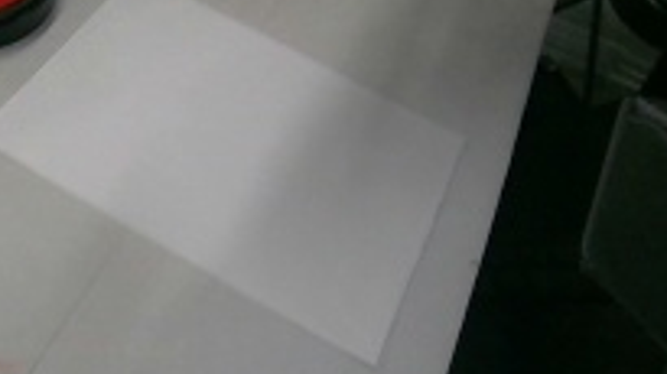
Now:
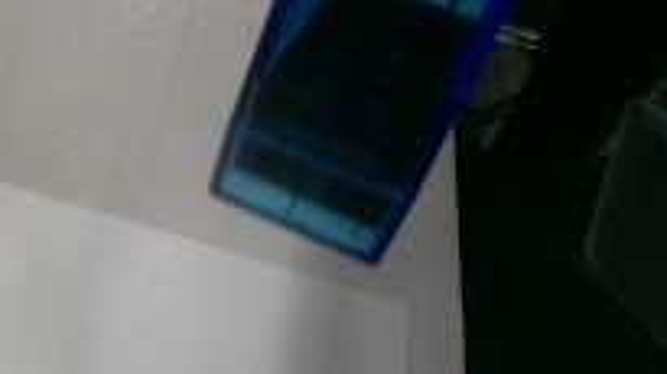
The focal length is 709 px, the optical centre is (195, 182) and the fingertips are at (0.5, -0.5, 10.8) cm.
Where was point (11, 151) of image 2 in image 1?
out of view
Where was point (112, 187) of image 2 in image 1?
[247, 7]
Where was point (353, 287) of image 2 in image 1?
[404, 107]
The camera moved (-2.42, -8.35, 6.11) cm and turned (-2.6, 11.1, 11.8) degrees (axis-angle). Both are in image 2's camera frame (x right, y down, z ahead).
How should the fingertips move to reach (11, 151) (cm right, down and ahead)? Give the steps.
In image 1: out of view, so can't triangulate
Depth ~ 22.2 cm
Right of the camera = (x - centre x) * depth / focal length = (11 - 195) * 22.2 / 709 = -5.8 cm
Down from the camera = (y - centre y) * depth / focal length = (151 - 182) * 22.2 / 709 = -1.0 cm
Offset = (right, down, depth) - fingertips = (-5.8, -1.0, 22.2) - (0.5, -0.5, 10.8) = (-6.3, -0.5, 11.4) cm
Would the fingertips close on that exact spot? no
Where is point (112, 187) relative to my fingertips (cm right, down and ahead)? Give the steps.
In image 1: (247, 7)
Lens distortion: small
Without the rotation = (247, 7) rotated by (2.6, -11.1, -11.8) degrees = (69, -22)
Parallax in y = -22 - 187 = -209 px
Pixels from centre = -22 - 182 = -204 px
Depth = (focal length * move down - pixels from centre * move ahead) / parallax = (709 * (-8.35) - (-204) * 6.11) / (-209) = (-5920.15 - (-1246.44)) / (-209) = -4673.71 / (-209) = 22.4 cm
Right of the camera = (x - centre x) * depth / focal length = (112 - 195) * 22.4 / 709 = -2.6 cm
Down from the camera = (y - centre y) * depth / focal length = (187 - 182) * 22.4 / 709 = 0.2 cm
Offset = (right, down, depth) - fingertips = (-2.6, 0.2, 22.4) - (0.5, -0.5, 10.8) = (-3.1, 0.7, 11.6) cm
Would the fingertips close on that exact spot? no
